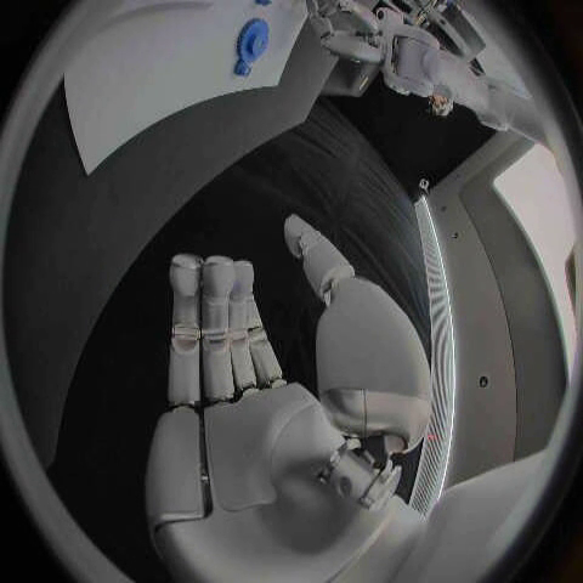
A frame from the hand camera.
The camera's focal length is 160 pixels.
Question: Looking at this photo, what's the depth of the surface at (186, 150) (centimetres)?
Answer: 19.6 centimetres

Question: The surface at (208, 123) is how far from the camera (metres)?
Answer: 0.199 metres

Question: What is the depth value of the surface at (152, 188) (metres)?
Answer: 0.176 metres

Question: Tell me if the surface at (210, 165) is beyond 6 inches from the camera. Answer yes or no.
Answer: yes

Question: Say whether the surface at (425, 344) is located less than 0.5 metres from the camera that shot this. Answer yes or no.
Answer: no

